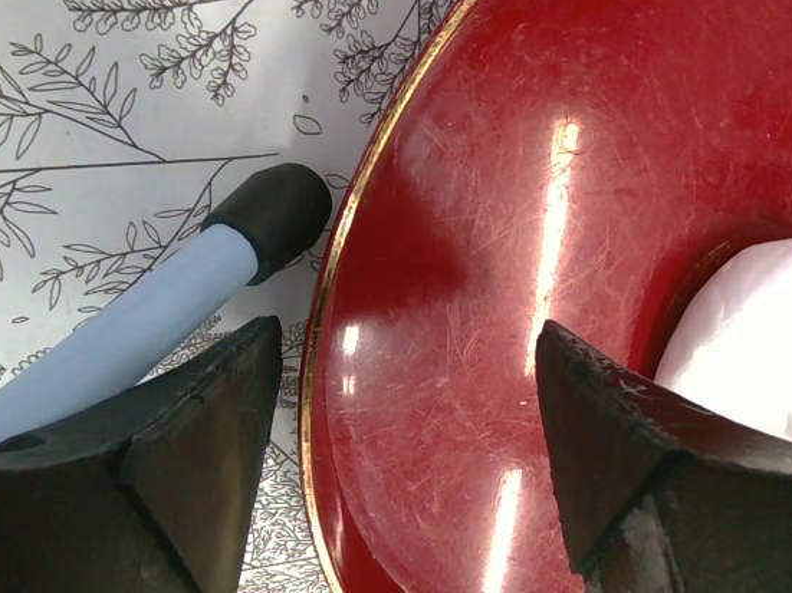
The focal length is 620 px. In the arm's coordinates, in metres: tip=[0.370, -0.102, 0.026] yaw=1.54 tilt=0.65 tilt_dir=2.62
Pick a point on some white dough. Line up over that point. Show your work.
White dough: pixel (771, 345)
Spot straight below the gripper: (389, 314)
Offset right in the picture ≈ 0.120 m
Offset up in the picture ≈ -0.021 m
Picture right, in the arm's axes = (cos(yaw), sin(yaw)) = (cos(1.54), sin(1.54)) = (0.031, 1.000)
Picture up, in the arm's axes = (-sin(yaw), cos(yaw)) = (-1.000, 0.031)
Move = offset right × picture right + offset up × picture up = 0.120 × (0.031, 1.000) + (-0.021) × (-1.000, 0.031) = (0.025, 0.119) m
New position = tip + move = (0.370, -0.102) + (0.025, 0.119) = (0.395, 0.017) m
Length of the move = √(0.025² + 0.119²) = 0.122 m
Already lined up (within 0.02 m)? 0.122 ≥ 0.02, so no
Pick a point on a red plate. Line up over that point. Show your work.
Red plate: pixel (716, 76)
Spot straight below the gripper: (389, 314)
Offset right in the picture ≈ 0.094 m
Offset up in the picture ≈ 0.059 m
Picture right, in the arm's axes = (cos(yaw), sin(yaw)) = (cos(1.54), sin(1.54)) = (0.031, 1.000)
Picture up, in the arm's axes = (-sin(yaw), cos(yaw)) = (-1.000, 0.031)
Move = offset right × picture right + offset up × picture up = 0.094 × (0.031, 1.000) + 0.059 × (-1.000, 0.031) = (-0.056, 0.096) m
New position = tip + move = (0.370, -0.102) + (-0.056, 0.096) = (0.314, -0.006) m
Length of the move = √((-0.056)² + 0.096²) = 0.111 m
Already lined up (within 0.02 m)? 0.111 ≥ 0.02, so no
